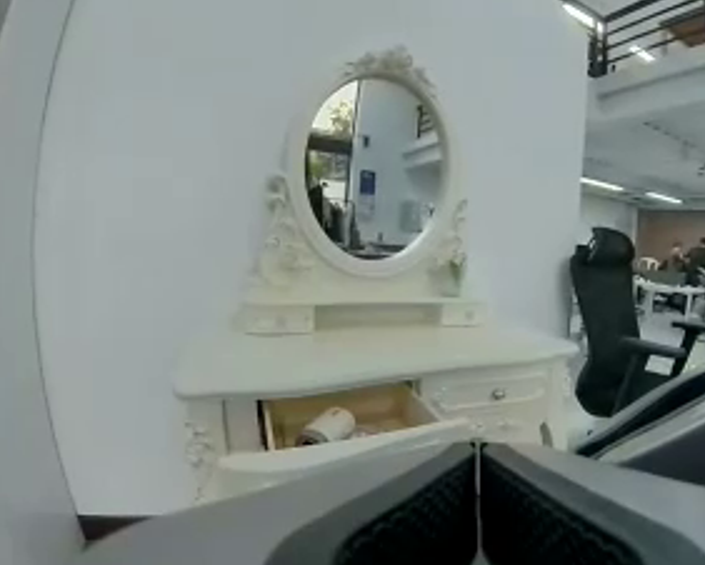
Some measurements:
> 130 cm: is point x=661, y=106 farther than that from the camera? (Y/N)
Y
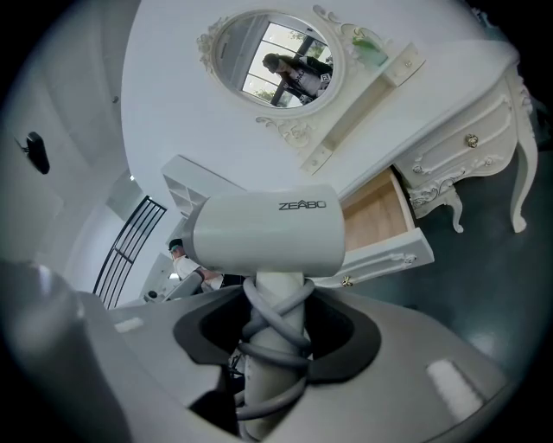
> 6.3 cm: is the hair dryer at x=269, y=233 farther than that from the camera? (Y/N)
Y
